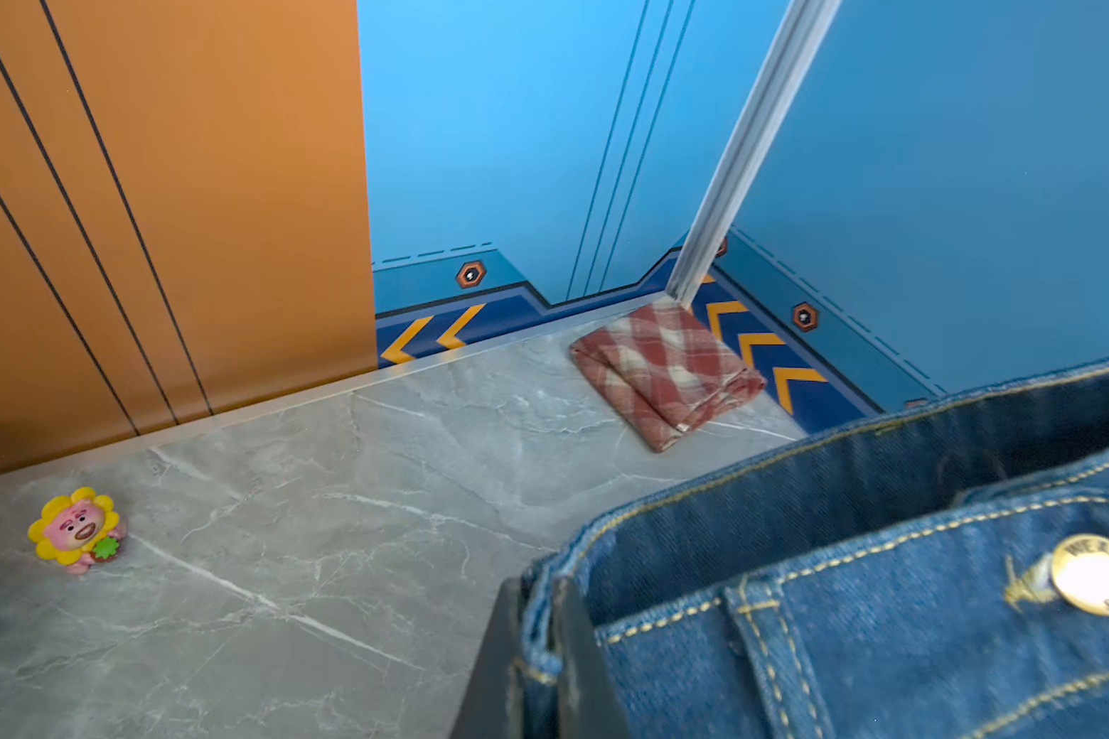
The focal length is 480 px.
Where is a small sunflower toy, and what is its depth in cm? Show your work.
Position in the image: (79, 529)
Opposite edges: (59, 496), (93, 564)
Apparent size = √((93 − 59)² + (564 − 496)²) = 76 px
Physical size ≈ 6.4 cm
Depth = focal length × physical size / apparent size = 480 × 6.4 / 76 = 40.4 cm
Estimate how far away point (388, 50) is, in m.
0.439
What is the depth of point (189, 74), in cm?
37.7
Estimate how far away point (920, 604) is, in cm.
11.5
